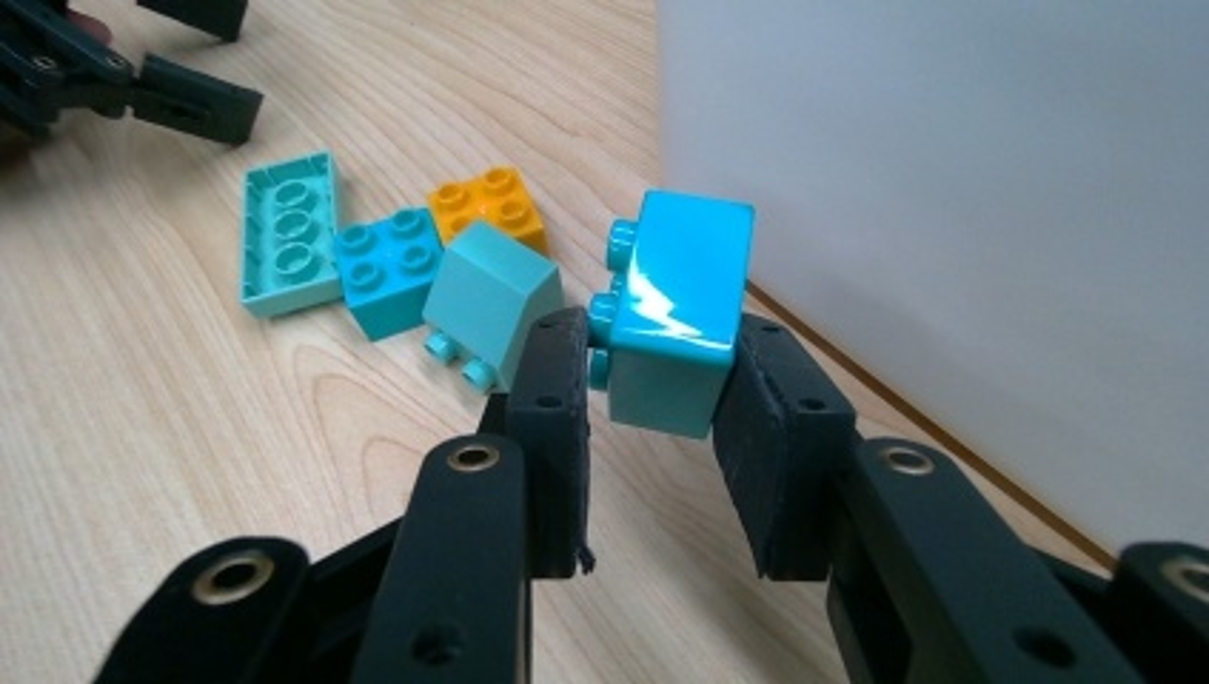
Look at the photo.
Q: If the photo were flipped horizontally, which side would the mint flat brick at x=292, y=229 be on, right or left?
A: right
Q: If a scanner bar swept this photo starting at its right side, which would it pass over sooner, the mint sloped brick at x=489, y=297 or the mint flat brick at x=292, y=229?
A: the mint sloped brick
Q: Looking at this photo, which side of the turquoise brick at x=674, y=314 holds the blue brick at x=392, y=272, right or left?
A: left
Q: Tallying items from right to left across the image, does the orange brick at x=491, y=203 get tallied before the turquoise brick at x=674, y=314?
A: no
Q: In a horizontally flipped print of this photo, which half, left or right, should you tell a friend to check for the blue brick at x=392, y=272?
A: right
